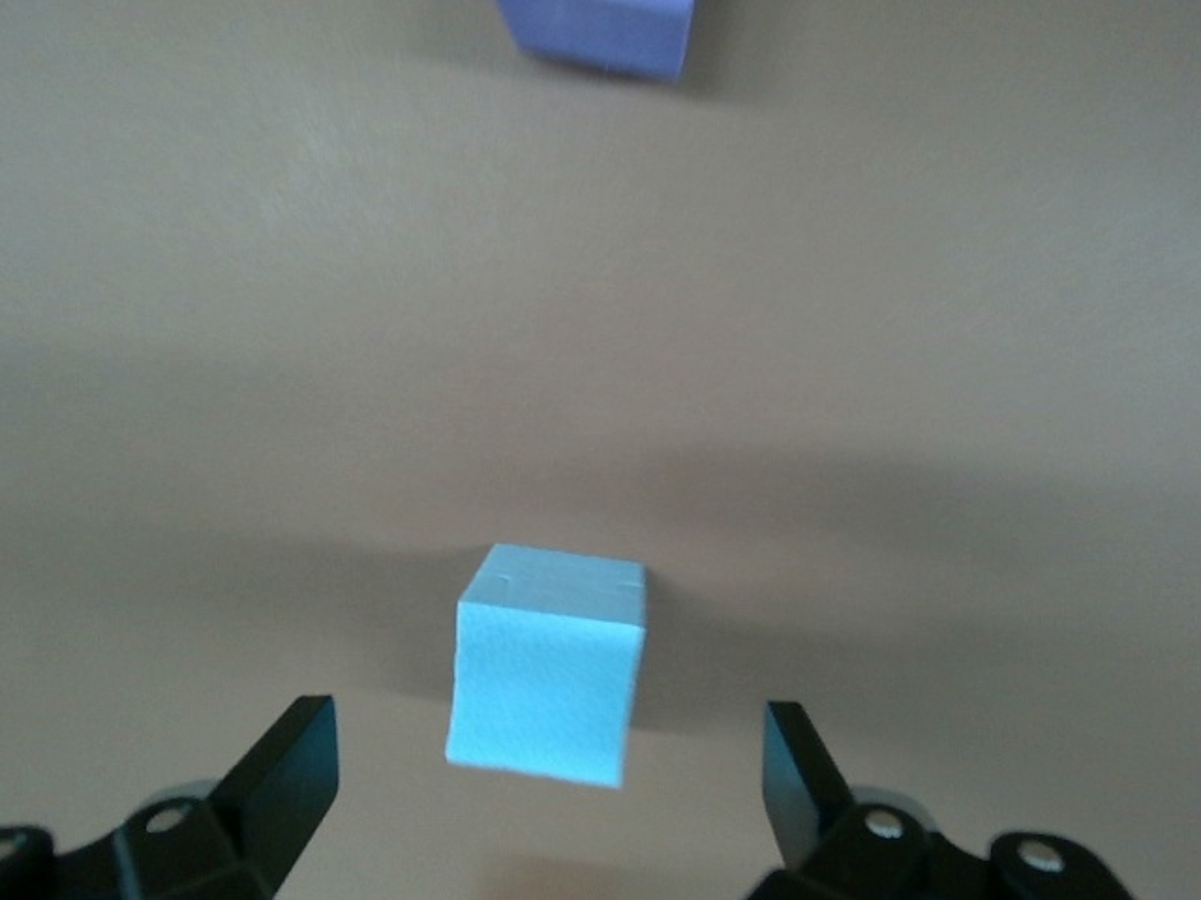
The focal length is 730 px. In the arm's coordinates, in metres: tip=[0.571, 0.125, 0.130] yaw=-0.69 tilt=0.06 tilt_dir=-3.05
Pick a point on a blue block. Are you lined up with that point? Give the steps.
Blue block: at (548, 659)
Spot straight below the gripper: (580, 597)
Gap right in the picture ≈ -0.009 m
Gap up in the picture ≈ -0.015 m
Picture right, in the arm's axes = (cos(yaw), sin(yaw)) = (cos(-0.69), sin(-0.69)) = (0.771, -0.637)
Picture up, in the arm's axes = (-sin(yaw), cos(yaw)) = (0.637, 0.771)
Move = gap right × picture right + gap up × picture up = -0.009 × (0.771, -0.637) + (-0.015) × (0.637, 0.771) = (-0.016, -0.006) m
Target = tip + move = (0.571, 0.125) + (-0.016, -0.006) = (0.555, 0.119) m
Length of the move = √((-0.016)² + (-0.006)²) = 0.017 m
Lined up (within 0.02 m)? 0.017 < 0.02, so yes
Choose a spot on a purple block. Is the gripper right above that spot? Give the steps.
Purple block: at (595, 34)
Spot straight below the gripper: (580, 597)
Gap right in the picture ≈ 0.006 m
Gap up in the picture ≈ 0.179 m
Picture right, in the arm's axes = (cos(yaw), sin(yaw)) = (cos(-0.69), sin(-0.69)) = (0.771, -0.637)
Picture up, in the arm's axes = (-sin(yaw), cos(yaw)) = (0.637, 0.771)
Move = gap right × picture right + gap up × picture up = 0.006 × (0.771, -0.637) + 0.179 × (0.637, 0.771) = (0.119, 0.134) m
Target = tip + move = (0.571, 0.125) + (0.119, 0.134) = (0.690, 0.259) m
Length of the move = √(0.119² + 0.134²) = 0.179 m
Lined up (within 0.02 m)? 0.179 ≥ 0.02, so no
